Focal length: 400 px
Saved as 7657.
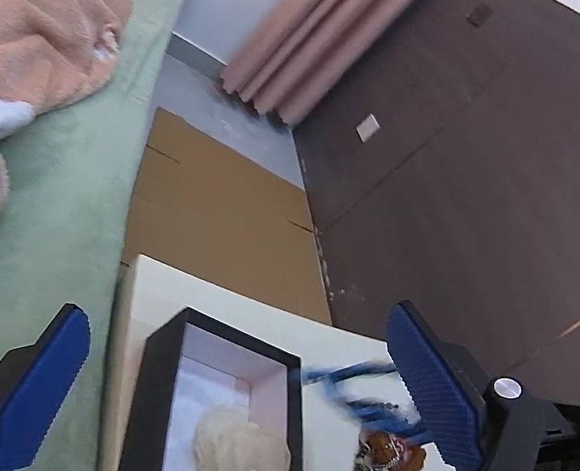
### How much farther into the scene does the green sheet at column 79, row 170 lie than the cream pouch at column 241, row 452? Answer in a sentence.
Compared with the cream pouch at column 241, row 452, the green sheet at column 79, row 170 is farther from the lens by 6.3 cm.

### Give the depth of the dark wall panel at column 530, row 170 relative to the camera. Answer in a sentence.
In camera coordinates, the dark wall panel at column 530, row 170 has a depth of 90.3 cm.

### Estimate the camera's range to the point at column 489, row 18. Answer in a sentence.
Measured from the camera, the point at column 489, row 18 is 116.1 cm away.

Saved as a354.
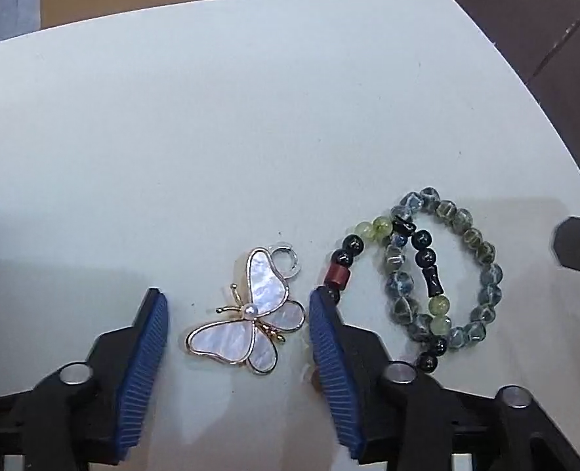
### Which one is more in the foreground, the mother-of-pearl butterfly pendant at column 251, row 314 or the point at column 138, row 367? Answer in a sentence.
The mother-of-pearl butterfly pendant at column 251, row 314 and the point at column 138, row 367 differ in depth, and the closer of them is the point at column 138, row 367.

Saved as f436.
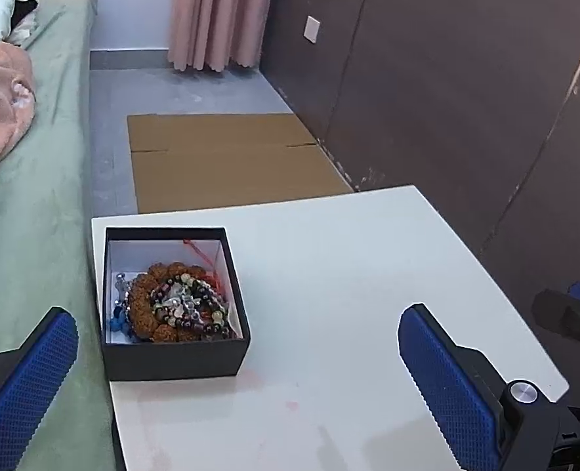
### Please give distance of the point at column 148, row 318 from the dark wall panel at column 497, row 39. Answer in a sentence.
Going straight from the point at column 148, row 318 to the dark wall panel at column 497, row 39 covers 88.8 cm.

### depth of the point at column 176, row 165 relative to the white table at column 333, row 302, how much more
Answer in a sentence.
The depth gap between the white table at column 333, row 302 and the farther point at column 176, row 165 is 82.2 cm.

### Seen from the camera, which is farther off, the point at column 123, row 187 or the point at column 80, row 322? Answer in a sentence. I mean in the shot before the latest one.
Between the point at column 123, row 187 and the point at column 80, row 322, the object deeper in the scene is the point at column 123, row 187.

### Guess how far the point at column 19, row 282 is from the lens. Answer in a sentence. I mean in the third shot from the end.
The estimated depth of the point at column 19, row 282 from the camera is 23.5 cm.

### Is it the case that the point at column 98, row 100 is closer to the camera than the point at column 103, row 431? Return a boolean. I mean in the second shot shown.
False

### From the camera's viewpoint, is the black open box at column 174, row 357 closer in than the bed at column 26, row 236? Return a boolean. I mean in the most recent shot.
True

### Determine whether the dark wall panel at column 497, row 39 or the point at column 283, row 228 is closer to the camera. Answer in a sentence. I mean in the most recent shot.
Between the dark wall panel at column 497, row 39 and the point at column 283, row 228, the one more in the foreground is the point at column 283, row 228.

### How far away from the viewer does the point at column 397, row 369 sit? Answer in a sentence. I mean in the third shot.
The point at column 397, row 369 lies at roughly 35.9 cm from the camera.

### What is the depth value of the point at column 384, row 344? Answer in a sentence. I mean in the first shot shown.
Along the camera's viewing axis, the point at column 384, row 344 is 51.7 cm out.

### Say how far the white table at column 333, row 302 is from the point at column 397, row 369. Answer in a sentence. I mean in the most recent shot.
The estimated distance from the point at column 397, row 369 to the white table at column 333, row 302 is 9.5 cm.

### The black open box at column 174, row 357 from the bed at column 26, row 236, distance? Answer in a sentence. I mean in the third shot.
The actual distance between the black open box at column 174, row 357 and the bed at column 26, row 236 is close to 22.4 cm.

